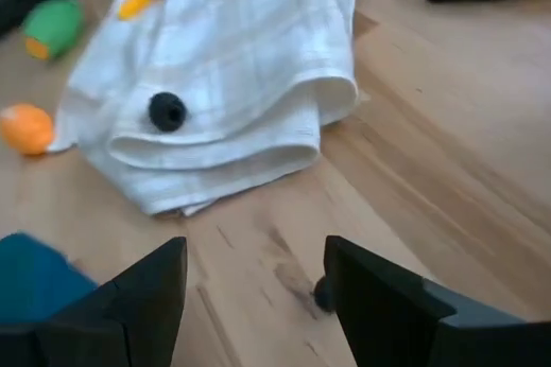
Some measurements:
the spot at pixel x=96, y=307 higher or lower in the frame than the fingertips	lower
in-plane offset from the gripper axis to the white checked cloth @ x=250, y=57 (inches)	right by 0.1; up by 2.3
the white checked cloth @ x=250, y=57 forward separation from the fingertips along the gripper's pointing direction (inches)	5.6
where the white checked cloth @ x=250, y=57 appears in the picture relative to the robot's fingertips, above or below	above
